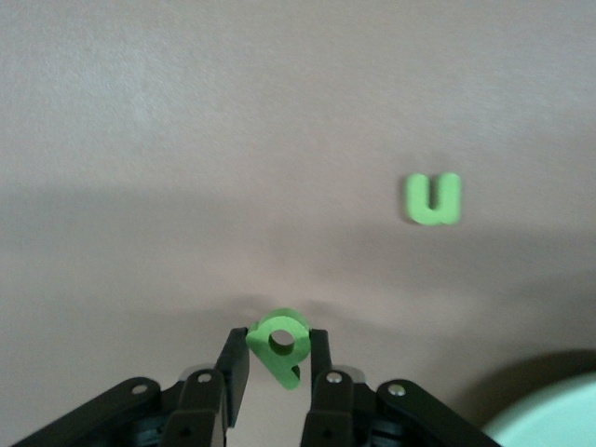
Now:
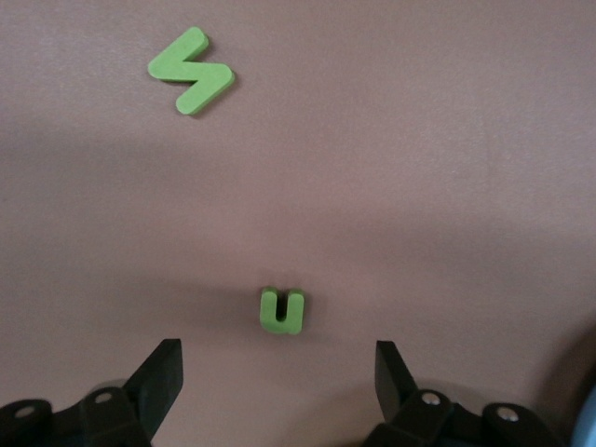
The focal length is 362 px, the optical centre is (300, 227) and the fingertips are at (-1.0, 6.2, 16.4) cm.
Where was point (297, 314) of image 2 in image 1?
[453, 198]
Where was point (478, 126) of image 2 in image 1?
out of view
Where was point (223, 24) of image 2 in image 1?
out of view
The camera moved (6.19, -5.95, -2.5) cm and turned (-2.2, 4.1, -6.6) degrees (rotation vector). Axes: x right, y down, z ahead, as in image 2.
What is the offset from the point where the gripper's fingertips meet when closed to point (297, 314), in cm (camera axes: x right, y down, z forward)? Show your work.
Match in image 1: (453, 198)
Lens distortion: small
Corrected for the turn = (453, 198) rotated by (2.2, -4.1, 6.6) degrees = (427, 201)
Shift in x = 427 − 297 = 130 px
Pixels from centre = 427 − 300 = 127 px
Depth = (focal length × move right − pixels from centre × move ahead) ÷ shift = (362 × 6.19 − 127 × (-2.5)) ÷ 130 = (2240.78 − (-317.5)) ÷ 130 = 2558.28 ÷ 130 = 19.7 cm
Right of the camera = (x − centre x) × depth ÷ focal length = (297 − 300) × 19.7 ÷ 362 = -0.2 cm
Down from the camera = (y − centre y) × depth ÷ focal length = (314 − 227) × 19.7 ÷ 362 = 4.7 cm
From the fingertips = (right, down, depth) − fingertips = (-0.2, 4.7, 19.7) − (-1.0, 6.2, 16.4) = (0.8, -1.5, 3.3) cm
If I closed now, would that point be between the fingertips? no
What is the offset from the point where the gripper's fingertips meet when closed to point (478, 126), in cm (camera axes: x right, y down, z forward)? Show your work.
Match in image 1: out of view, so can't triangulate
Depth by eye ≈ 18.5 cm
Right of the camera = (x − centre x) × depth ÷ focal length = (478 − 300) × 18.5 ÷ 362 = 9.1 cm
Down from the camera = (y − centre y) × depth ÷ focal length = (126 − 227) × 18.5 ÷ 362 = -5.2 cm
From the fingertips = (right, down, depth) − fingertips = (9.1, -5.2, 18.5) − (-1.0, 6.2, 16.4) = (10.1, -11.4, 2.1) cm
If I closed now, would that point be between the fingertips? no
